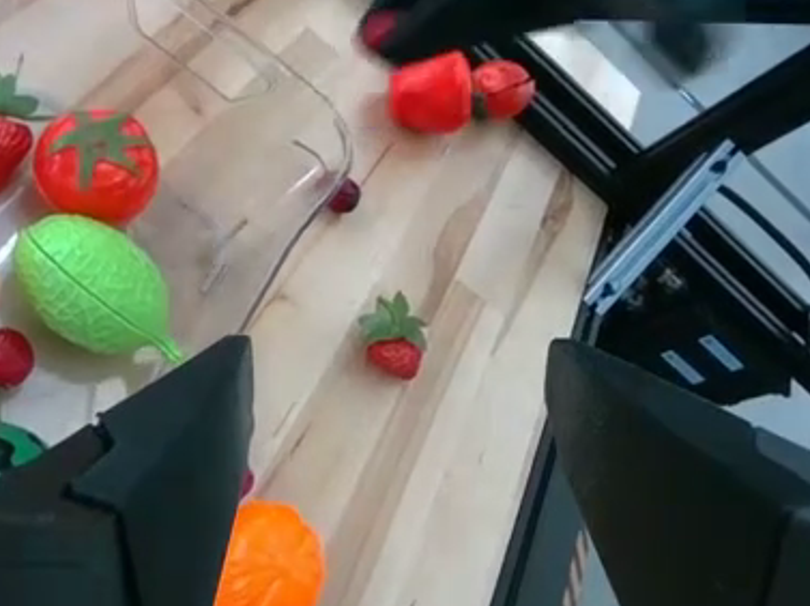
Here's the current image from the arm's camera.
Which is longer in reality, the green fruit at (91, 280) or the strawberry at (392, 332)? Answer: the green fruit
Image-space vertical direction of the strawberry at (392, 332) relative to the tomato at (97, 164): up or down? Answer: down
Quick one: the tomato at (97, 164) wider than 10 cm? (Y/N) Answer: N
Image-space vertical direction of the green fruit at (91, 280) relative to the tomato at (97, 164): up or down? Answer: down
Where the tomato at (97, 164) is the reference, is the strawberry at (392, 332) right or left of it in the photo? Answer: right
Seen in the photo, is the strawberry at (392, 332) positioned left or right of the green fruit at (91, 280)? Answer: right
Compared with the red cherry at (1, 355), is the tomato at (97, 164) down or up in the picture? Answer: up
